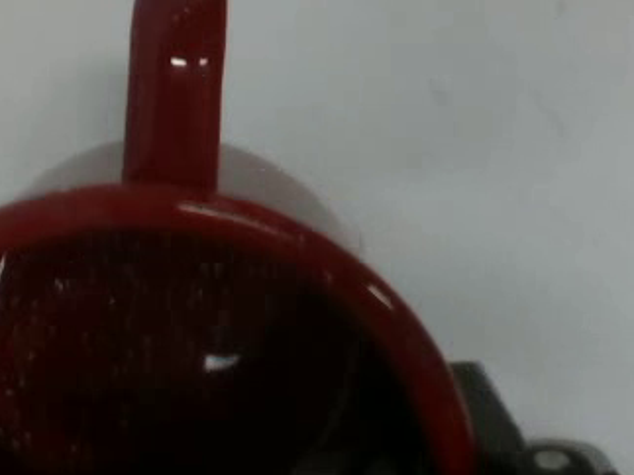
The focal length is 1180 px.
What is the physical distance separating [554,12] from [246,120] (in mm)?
66

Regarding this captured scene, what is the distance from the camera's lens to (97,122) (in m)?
0.253

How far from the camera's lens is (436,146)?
9.89 inches

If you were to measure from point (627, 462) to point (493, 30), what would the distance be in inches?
3.64

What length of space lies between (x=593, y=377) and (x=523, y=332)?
0.055 feet

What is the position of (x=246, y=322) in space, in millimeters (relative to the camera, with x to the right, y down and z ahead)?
(-13, 16, 215)

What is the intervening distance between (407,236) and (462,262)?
0.041 feet

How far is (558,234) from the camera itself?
9.83 inches

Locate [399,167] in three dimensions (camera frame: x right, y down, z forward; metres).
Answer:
(0.017, -0.015, 0.252)

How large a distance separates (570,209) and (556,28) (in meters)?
0.037

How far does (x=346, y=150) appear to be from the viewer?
9.93 inches

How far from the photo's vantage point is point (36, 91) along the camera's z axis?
10.03 inches

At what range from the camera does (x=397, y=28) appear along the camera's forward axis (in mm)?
250

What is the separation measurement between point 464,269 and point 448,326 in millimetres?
12

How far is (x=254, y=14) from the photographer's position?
0.822ft

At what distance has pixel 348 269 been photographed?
15.2cm

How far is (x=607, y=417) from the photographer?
0.246 meters

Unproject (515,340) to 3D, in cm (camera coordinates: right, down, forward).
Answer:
(4.1, 2.1, 24.8)
